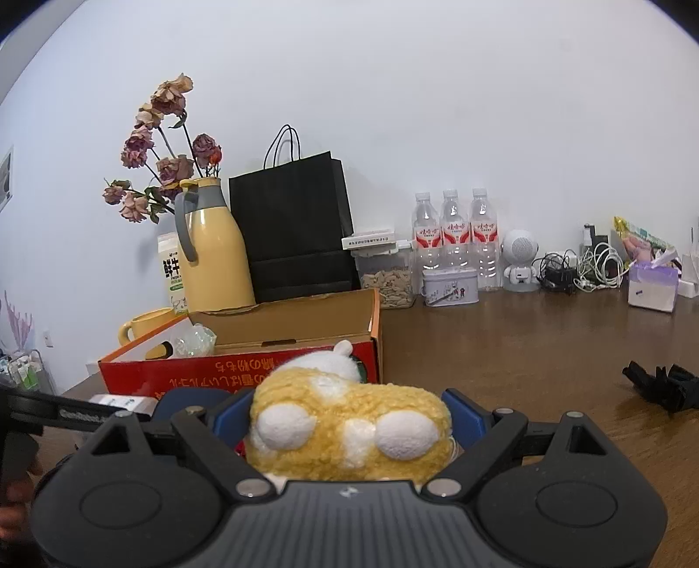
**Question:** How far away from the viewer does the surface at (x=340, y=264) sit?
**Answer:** 63.2 cm.

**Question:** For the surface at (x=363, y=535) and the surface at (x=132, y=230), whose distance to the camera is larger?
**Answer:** The farther one is the surface at (x=132, y=230).

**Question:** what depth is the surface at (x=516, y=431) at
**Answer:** Around 7.6 cm.

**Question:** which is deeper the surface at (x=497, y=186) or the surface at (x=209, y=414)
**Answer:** The surface at (x=497, y=186).

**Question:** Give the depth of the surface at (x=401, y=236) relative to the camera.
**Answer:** Depth: 71.3 cm.

